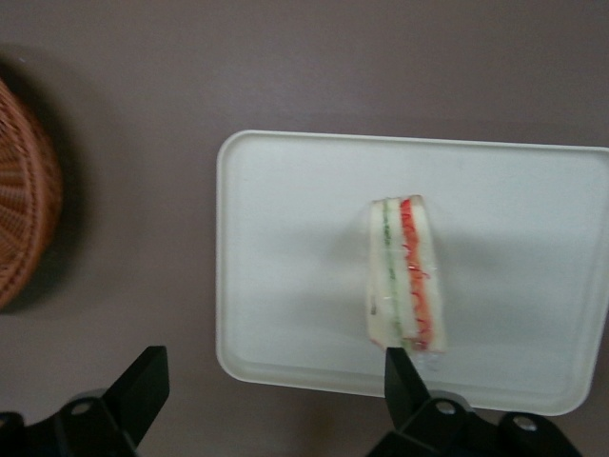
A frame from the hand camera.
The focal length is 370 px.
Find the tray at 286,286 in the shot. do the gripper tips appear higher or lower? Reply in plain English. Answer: In the shot, the gripper tips appear lower than the tray at 286,286.
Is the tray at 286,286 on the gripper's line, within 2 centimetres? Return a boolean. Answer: False
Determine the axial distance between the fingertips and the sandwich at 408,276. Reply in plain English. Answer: Measured along the approach axis, the fingertips are short of the sandwich at 408,276 by 14.6 centimetres.
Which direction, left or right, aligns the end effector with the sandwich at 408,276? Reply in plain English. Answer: Horizontally, the sandwich at 408,276 is offset from the gripper to the right.
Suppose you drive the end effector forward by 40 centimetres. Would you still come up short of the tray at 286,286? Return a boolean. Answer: False
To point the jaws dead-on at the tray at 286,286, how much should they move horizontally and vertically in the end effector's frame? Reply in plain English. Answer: The sideways and vertical offset from the gripper's axis to the tray at 286,286 is 0.8 centimetres to the left and 4.0 centimetres down.
